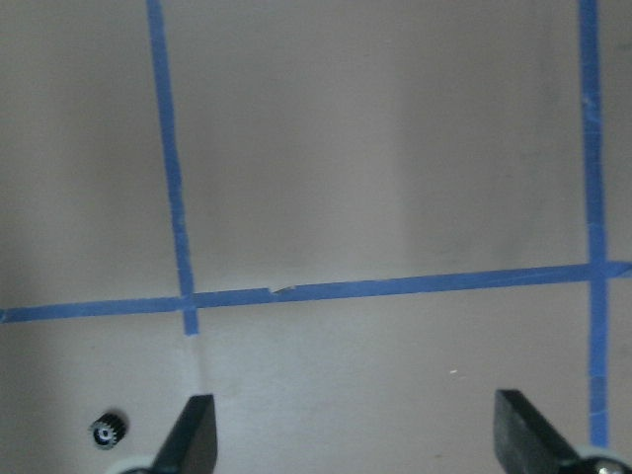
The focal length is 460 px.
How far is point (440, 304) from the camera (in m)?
0.290
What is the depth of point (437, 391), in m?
0.297
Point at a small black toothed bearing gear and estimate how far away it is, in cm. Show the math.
Position in the image: (109, 430)
Endpoints: (98, 418), (117, 442)
Apparent size = √((117 − 98)² + (442 − 418)²) = 31 px
Actual size ≈ 2.2 cm
Distance from the camera = focal length × actual size / apparent size = 460 × 2.2 / 31 = 32.6 cm
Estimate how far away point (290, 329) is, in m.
0.305
